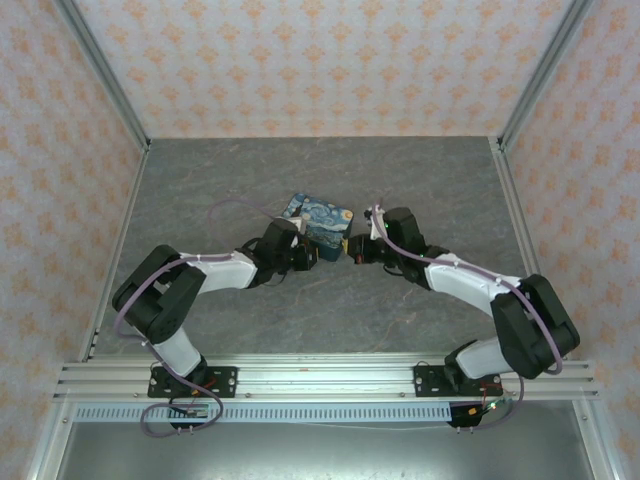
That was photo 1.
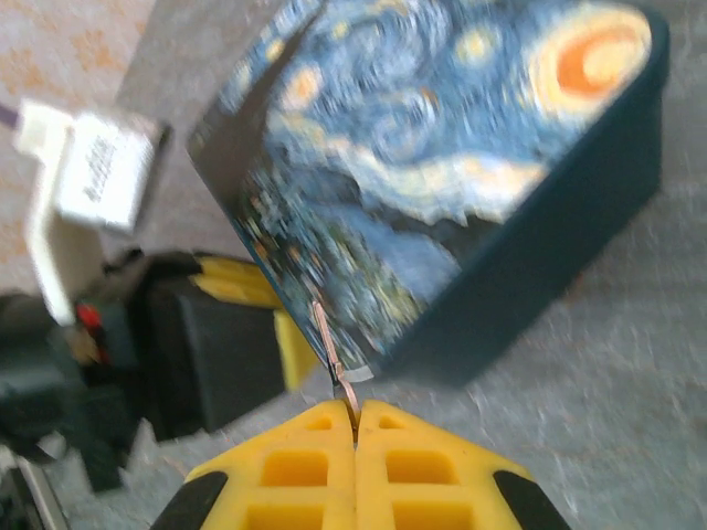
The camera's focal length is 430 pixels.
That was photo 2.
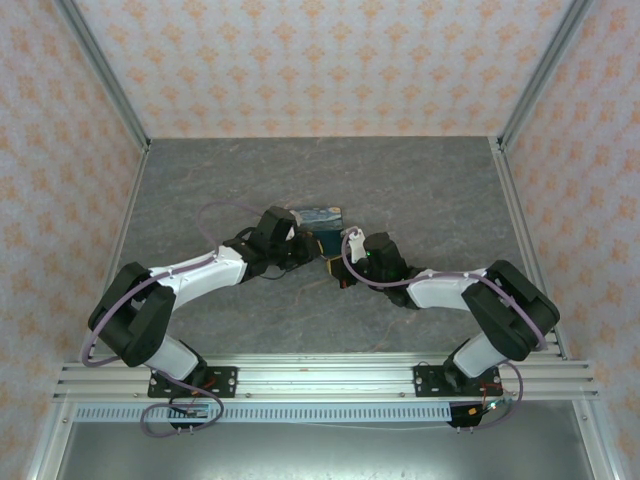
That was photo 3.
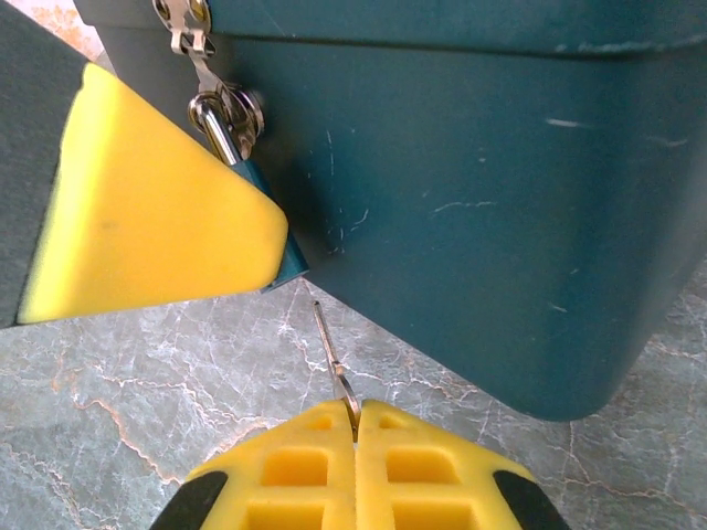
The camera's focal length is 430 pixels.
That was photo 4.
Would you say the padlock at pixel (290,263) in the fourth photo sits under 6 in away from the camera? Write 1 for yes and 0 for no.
1

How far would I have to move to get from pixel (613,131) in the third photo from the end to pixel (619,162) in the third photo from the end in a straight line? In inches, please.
0.7

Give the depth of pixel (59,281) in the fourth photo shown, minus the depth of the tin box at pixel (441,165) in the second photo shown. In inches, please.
-3.0

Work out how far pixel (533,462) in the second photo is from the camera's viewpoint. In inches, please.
6.4

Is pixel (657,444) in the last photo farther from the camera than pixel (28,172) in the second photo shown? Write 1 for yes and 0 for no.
0

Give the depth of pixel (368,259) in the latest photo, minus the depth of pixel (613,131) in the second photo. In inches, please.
-1.1

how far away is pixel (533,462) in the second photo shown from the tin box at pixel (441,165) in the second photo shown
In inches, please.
4.6

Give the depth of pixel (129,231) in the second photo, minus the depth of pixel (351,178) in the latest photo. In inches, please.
2.8

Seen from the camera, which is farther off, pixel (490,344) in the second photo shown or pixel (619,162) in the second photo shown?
pixel (490,344) in the second photo shown

